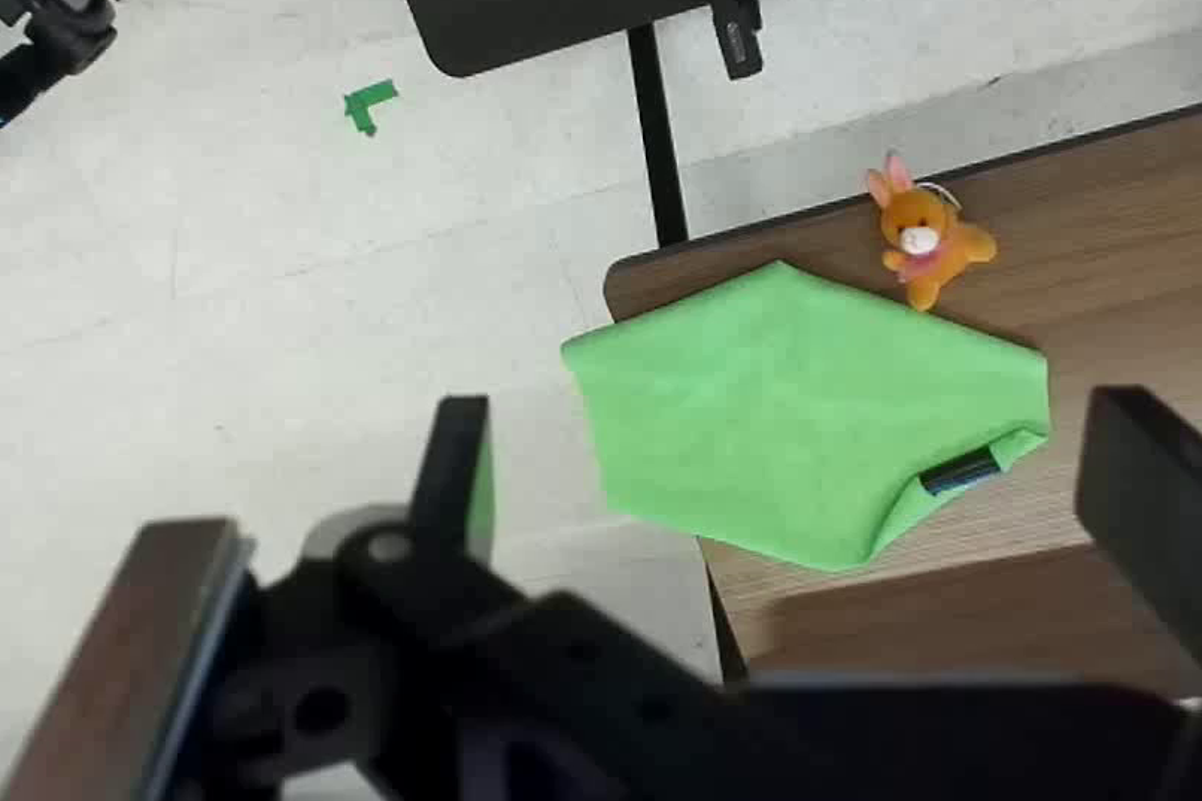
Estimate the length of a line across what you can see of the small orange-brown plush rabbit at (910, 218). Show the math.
True size: about 8.2 cm
Endpoints: (873, 170), (955, 276)
Apparent size = sqrt((955 - 873)^2 + (276 - 170)^2) = 134 px
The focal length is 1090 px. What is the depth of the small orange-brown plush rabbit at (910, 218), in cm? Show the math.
Distance = focal length * true size / apparent size = 1090 * 8.2 / 134 = 66.7 cm
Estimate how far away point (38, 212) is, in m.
1.605
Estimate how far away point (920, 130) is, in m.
1.382
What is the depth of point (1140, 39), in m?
1.292
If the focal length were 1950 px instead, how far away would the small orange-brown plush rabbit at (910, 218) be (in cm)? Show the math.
Distance = focal length * true size / apparent size = 1950 * 8.2 / 134 = 119.3 cm
